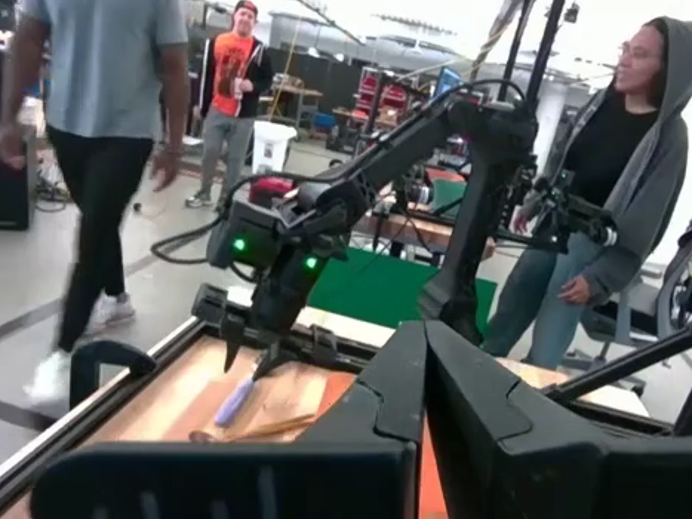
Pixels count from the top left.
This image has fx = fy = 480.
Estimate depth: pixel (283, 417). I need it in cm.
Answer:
60.8 centimetres
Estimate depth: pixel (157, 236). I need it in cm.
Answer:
351.9 centimetres
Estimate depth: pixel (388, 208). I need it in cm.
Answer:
178.8 centimetres
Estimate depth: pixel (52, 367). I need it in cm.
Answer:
200.5 centimetres
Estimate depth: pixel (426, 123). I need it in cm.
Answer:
54.9 centimetres
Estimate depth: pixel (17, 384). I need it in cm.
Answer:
186.8 centimetres
